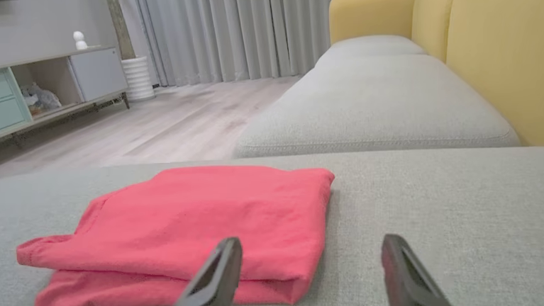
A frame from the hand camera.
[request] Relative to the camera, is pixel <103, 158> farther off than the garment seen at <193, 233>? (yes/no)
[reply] Yes.
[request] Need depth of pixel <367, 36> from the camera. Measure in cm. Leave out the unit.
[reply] 258.6
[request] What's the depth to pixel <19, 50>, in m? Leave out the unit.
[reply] 2.665
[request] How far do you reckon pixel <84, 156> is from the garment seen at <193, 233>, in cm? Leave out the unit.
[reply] 199.9
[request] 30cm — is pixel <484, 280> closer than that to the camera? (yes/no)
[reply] Yes.
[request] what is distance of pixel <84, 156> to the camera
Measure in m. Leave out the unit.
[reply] 2.014
